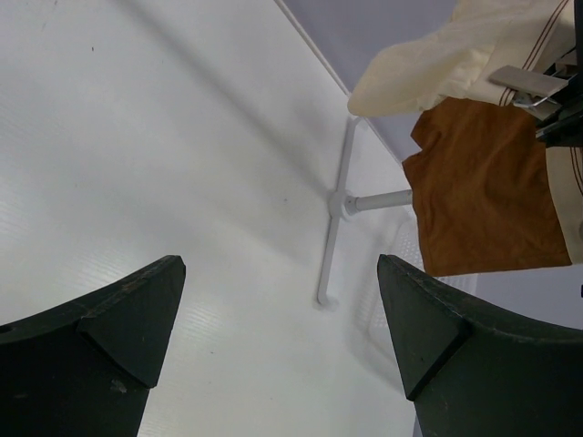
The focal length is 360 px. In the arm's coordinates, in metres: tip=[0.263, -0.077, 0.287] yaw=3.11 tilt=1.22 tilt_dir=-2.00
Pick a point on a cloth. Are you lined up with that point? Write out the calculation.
Cloth: at (488, 35)
Where the gripper would land if it went straight down: (78, 272)
Gap right in the image ≈ 0.213 m
Gap up in the image ≈ 0.200 m
Image right, in the arm's axes = (cos(yaw), sin(yaw)) = (cos(3.11), sin(3.11)) = (-1.000, 0.032)
Image up, in the arm's axes = (-sin(yaw), cos(yaw)) = (-0.032, -1.000)
Move = gap right × image right + gap up × image up = 0.213 × (-1.000, 0.032) + 0.200 × (-0.032, -1.000) = (-0.219, -0.193) m
Goal = tip + move = (0.263, -0.077) + (-0.219, -0.193) = (0.044, -0.270) m
Distance to move = √((-0.219)² + (-0.193)²) = 0.292 m
Lined up (within 0.02 m)? 0.292 ≥ 0.02, so no
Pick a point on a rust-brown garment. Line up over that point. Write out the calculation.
Rust-brown garment: at (475, 173)
Where the gripper would land if it went straight down: (78, 272)
Gap right in the image ≈ 0.279 m
Gap up in the image ≈ 0.100 m
Image right, in the arm's axes = (cos(yaw), sin(yaw)) = (cos(3.11), sin(3.11)) = (-1.000, 0.032)
Image up, in the arm's axes = (-sin(yaw), cos(yaw)) = (-0.032, -1.000)
Move = gap right × image right + gap up × image up = 0.279 × (-1.000, 0.032) + 0.100 × (-0.032, -1.000) = (-0.282, -0.091) m
Goal = tip + move = (0.263, -0.077) + (-0.282, -0.091) = (-0.019, -0.168) m
Distance to move = √((-0.282)² + (-0.091)²) = 0.296 m
Lined up before the move (within 0.02 m)? 0.296 ≥ 0.02, so no
